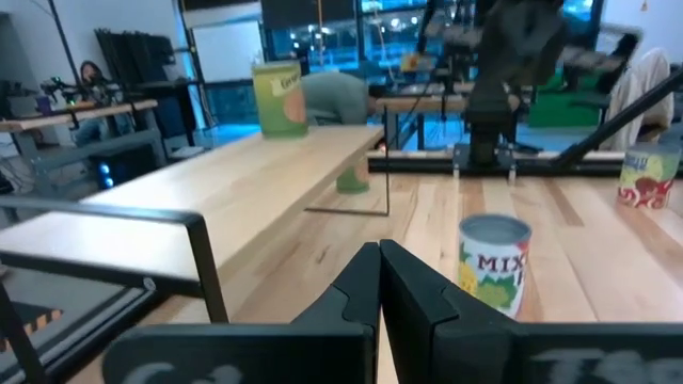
### the depth at the spot at (473, 242) in cm?
31.5

### What's the range from the camera to the spot at (233, 192) in cm?
28.4

### Please determine how far apart the spot at (233, 192) and the spot at (628, 149) are. [cm]
59.3

### What depth does the camera see the spot at (369, 214) at in cm?
57.9

### Along the viewing direction, how far away is the spot at (256, 53) in cm?
465.3

### Which lies at a shorter distance from the camera: the spot at (463, 232) or the spot at (628, 149)?
spot at (463, 232)

